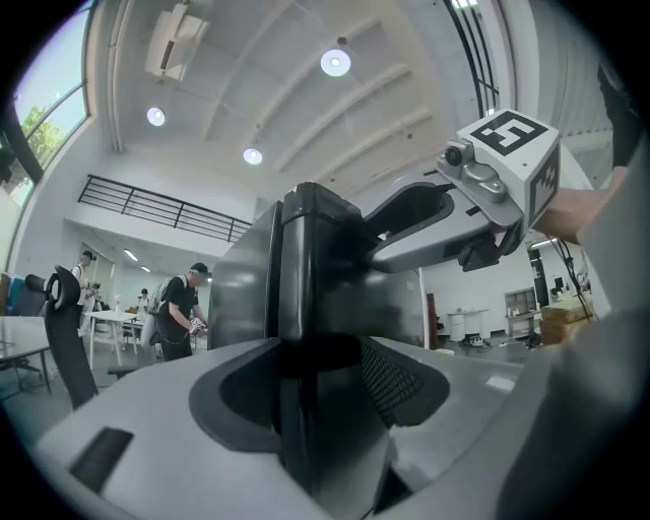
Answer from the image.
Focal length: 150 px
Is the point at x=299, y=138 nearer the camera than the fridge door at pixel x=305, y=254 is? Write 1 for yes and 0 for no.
0
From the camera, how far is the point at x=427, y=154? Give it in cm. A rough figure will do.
425 cm.
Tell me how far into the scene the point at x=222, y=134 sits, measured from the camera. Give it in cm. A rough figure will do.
350 cm.
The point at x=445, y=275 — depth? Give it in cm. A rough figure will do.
377 cm.
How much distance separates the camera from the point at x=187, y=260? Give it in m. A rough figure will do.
3.53 m.
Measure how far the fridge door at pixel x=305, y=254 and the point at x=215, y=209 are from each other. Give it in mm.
5161 mm.
